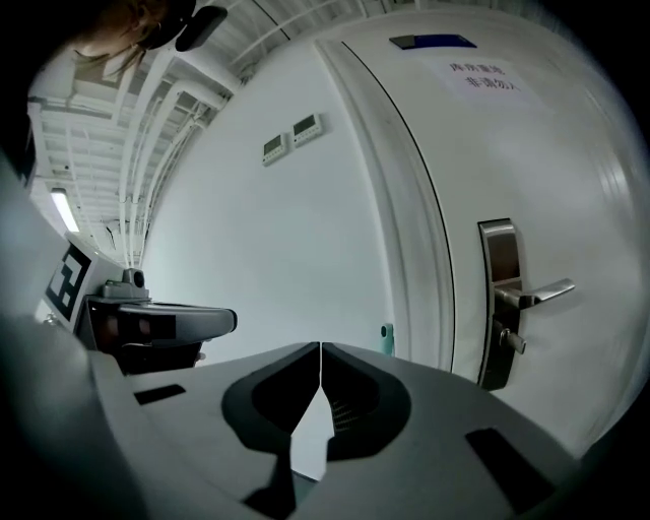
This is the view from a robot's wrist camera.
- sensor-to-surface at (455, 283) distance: 0.219 m
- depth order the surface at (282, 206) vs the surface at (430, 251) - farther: The surface at (282, 206)
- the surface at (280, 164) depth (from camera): 0.376 m
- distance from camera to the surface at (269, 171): 0.393 m
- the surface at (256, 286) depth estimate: 0.421 m
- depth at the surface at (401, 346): 0.240 m
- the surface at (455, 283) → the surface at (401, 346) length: 0.147 m
